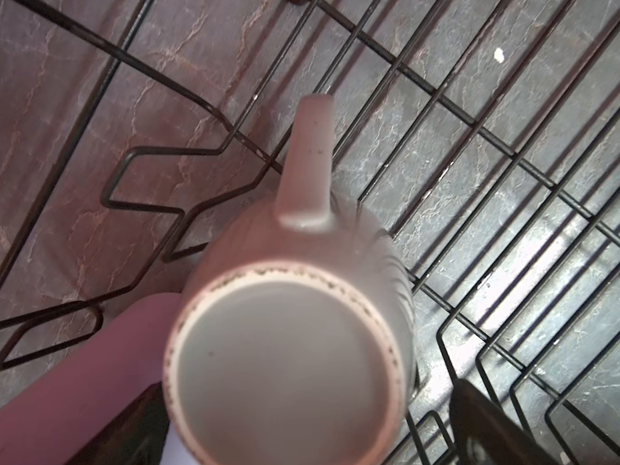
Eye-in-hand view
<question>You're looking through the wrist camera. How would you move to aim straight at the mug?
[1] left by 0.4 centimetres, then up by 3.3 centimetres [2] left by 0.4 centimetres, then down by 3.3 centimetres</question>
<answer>[1]</answer>
